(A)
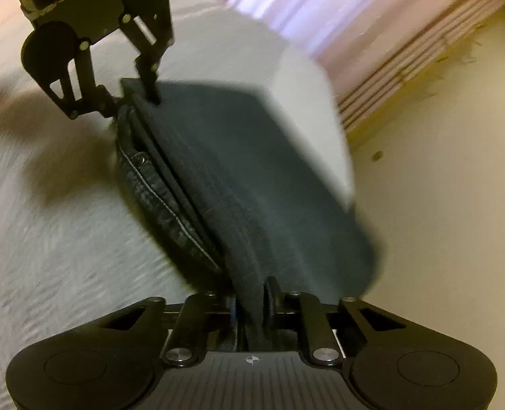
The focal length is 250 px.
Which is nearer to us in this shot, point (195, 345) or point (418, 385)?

point (418, 385)

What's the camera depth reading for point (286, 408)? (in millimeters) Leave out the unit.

38

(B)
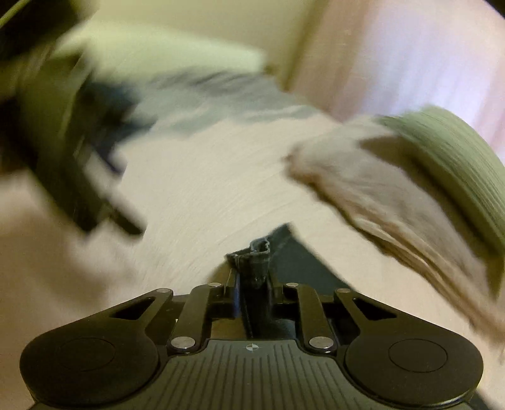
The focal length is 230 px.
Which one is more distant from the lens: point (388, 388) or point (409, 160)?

point (409, 160)

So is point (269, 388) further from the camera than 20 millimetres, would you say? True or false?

True

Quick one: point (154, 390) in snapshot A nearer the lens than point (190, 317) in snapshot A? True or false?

True

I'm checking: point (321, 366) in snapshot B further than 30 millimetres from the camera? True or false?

True

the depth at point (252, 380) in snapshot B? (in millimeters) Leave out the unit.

45

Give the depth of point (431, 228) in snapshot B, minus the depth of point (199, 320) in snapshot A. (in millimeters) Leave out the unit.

222

